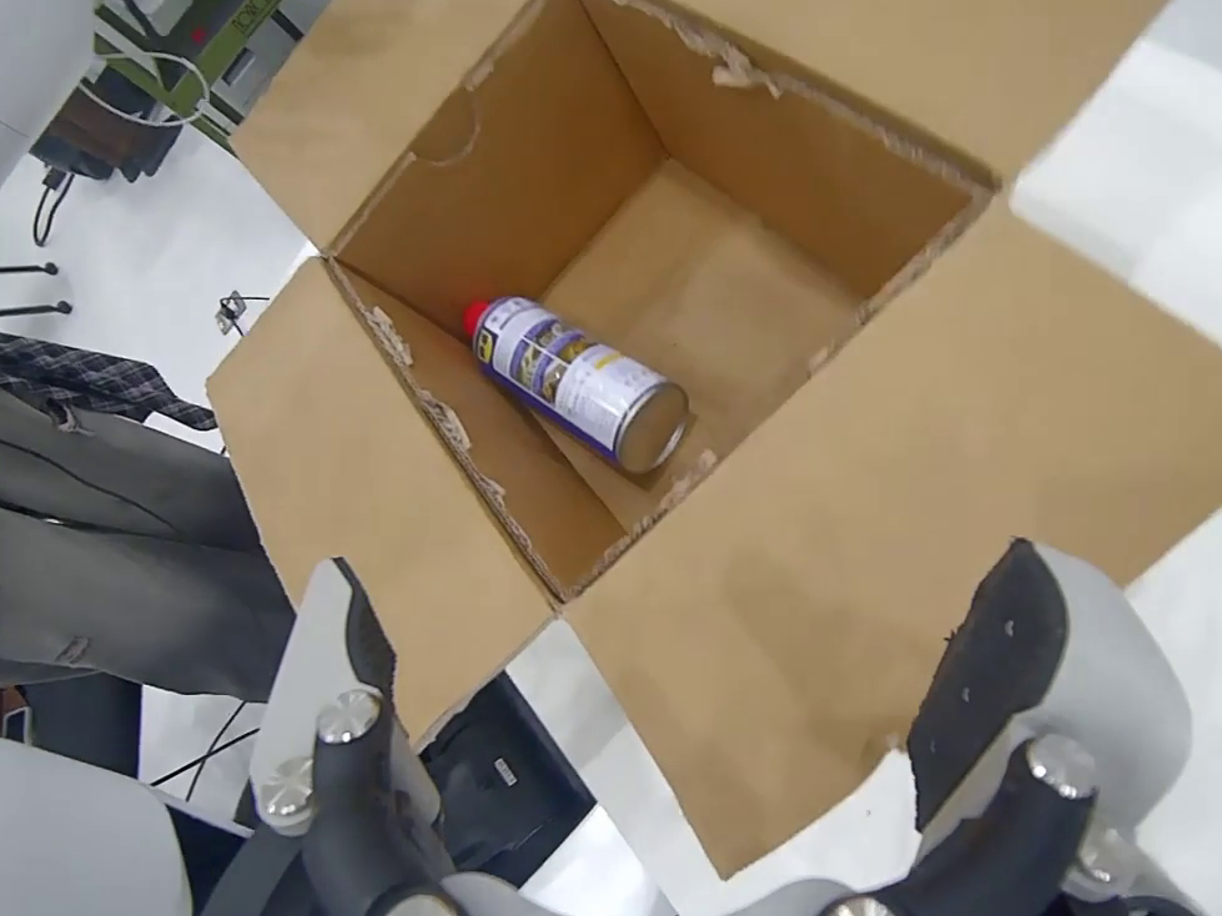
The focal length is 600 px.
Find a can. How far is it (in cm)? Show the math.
Position in the image: (579, 381)
Endpoints: (549, 417), (596, 342)
Apparent size = sqrt((596 - 549)^2 + (417 - 342)^2) = 89 px
Physical size ≈ 5.8 cm
Distance from the camera = focal length * physical size / apparent size = 600 * 5.8 / 89 = 39.1 cm
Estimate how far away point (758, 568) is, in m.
0.22
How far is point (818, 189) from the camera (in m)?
0.30
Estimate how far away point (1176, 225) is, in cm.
31.5
